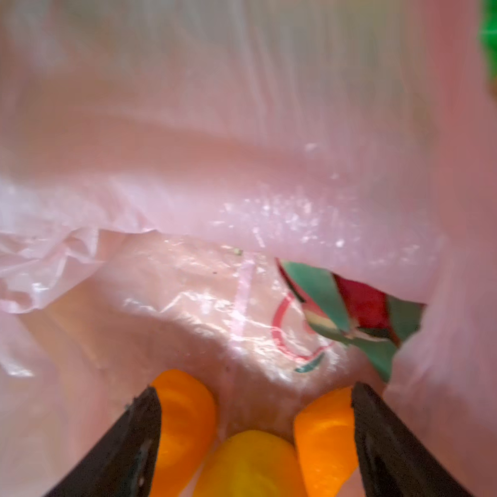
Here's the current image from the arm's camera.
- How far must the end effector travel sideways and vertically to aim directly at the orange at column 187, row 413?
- 40 millimetres left, then 74 millimetres down.
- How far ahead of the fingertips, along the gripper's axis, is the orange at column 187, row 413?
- 44 millimetres.
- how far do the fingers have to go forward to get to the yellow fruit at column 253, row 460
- 25 millimetres.
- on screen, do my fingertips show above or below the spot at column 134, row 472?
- The fingertips appear above the spot at column 134, row 472 in the frame.
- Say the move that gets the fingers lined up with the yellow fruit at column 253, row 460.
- 1 millimetre left, then 84 millimetres down.
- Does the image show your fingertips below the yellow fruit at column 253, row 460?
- No.
